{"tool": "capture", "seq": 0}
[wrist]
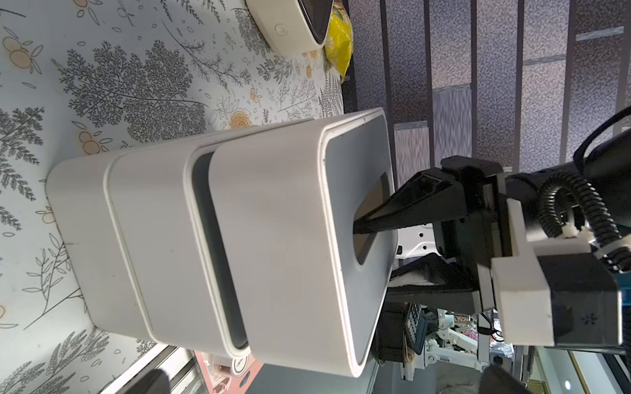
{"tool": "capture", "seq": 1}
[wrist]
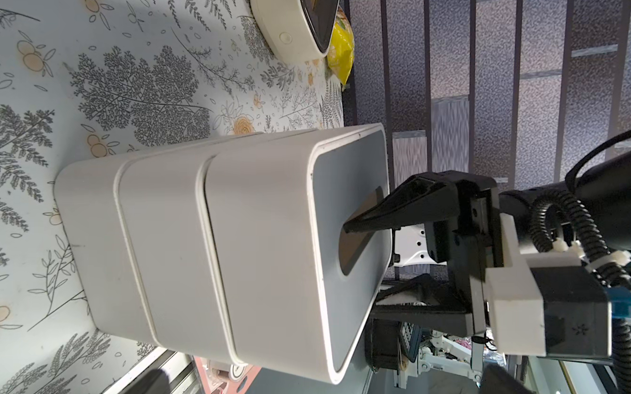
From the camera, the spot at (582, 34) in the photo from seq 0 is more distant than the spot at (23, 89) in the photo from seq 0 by 400 millimetres.
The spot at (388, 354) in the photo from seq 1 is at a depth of 873 millimetres.
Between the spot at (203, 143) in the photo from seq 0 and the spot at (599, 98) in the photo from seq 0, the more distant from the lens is the spot at (599, 98) in the photo from seq 0.
